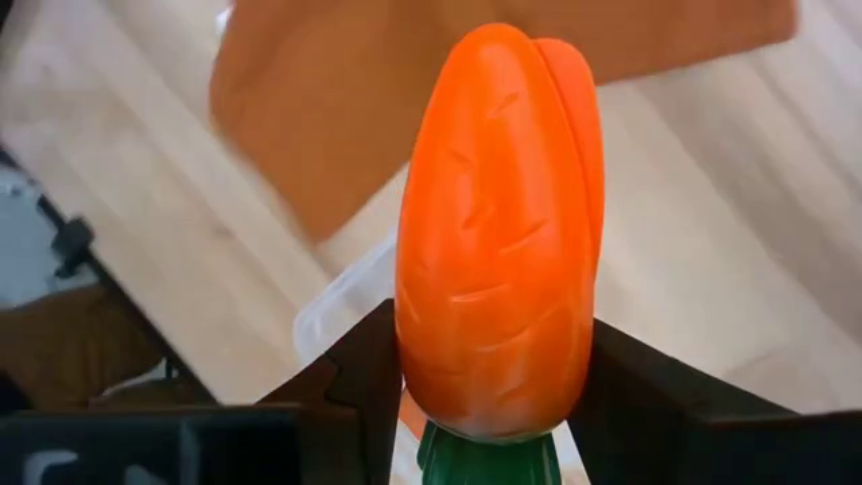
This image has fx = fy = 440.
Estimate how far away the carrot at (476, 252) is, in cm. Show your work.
True span ~ 3.2 cm
Edge pixels: (398, 245), (598, 263)
Span in pixels = sqrt((598 - 398)**2 + (263 - 245)**2) = 201 px
Depth = focal length * true span / span in pixels = 440 * 3.2 / 201 = 7.0 cm
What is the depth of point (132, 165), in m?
0.38
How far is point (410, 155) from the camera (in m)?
0.30
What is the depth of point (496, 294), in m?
0.07
